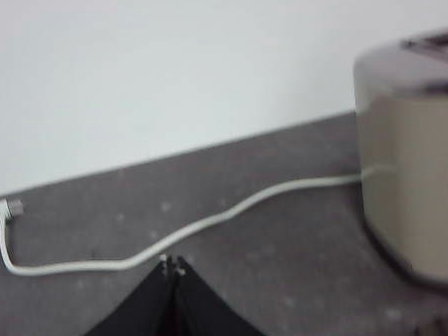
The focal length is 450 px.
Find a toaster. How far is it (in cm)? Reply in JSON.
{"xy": [424, 170], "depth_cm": 31.6}
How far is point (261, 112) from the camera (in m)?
0.784
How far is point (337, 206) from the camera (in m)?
0.516
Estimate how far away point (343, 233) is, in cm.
46.8
